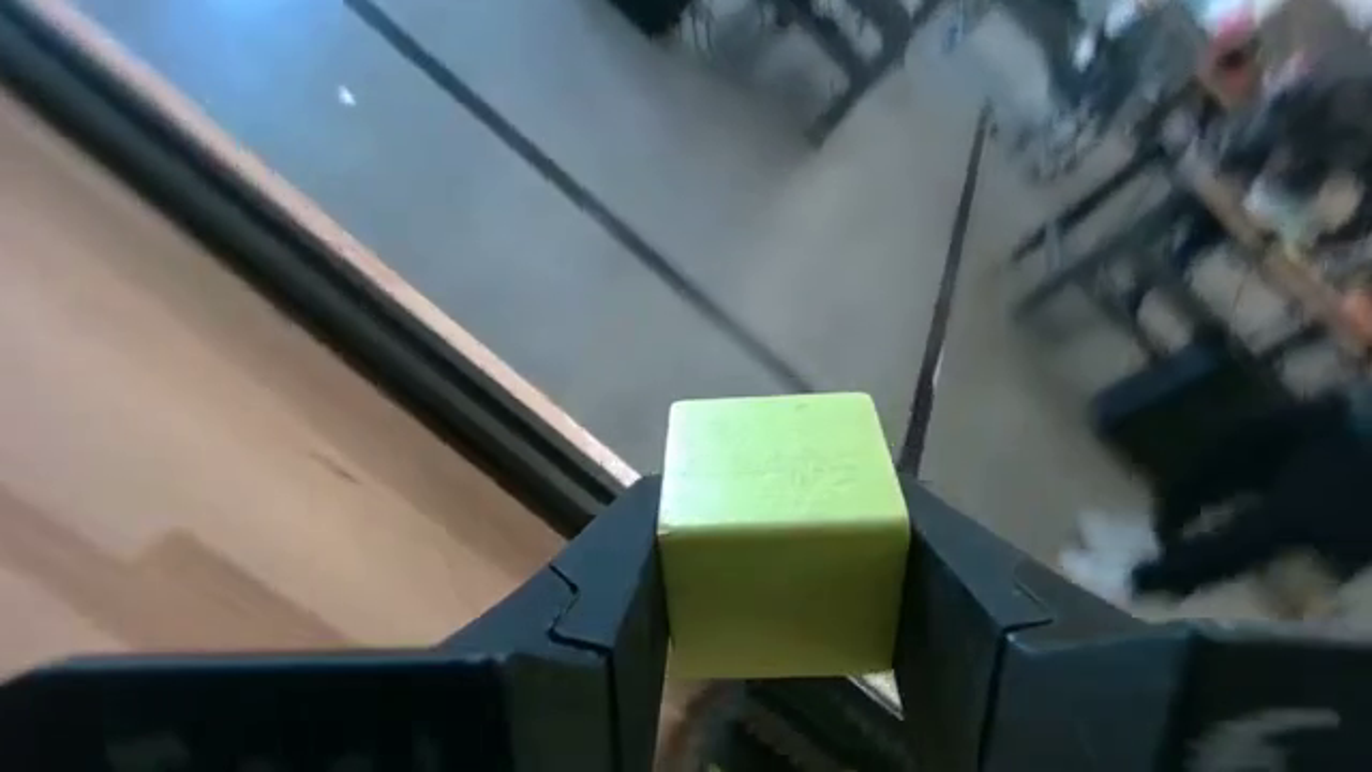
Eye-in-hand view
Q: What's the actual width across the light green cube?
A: 3.0 centimetres.
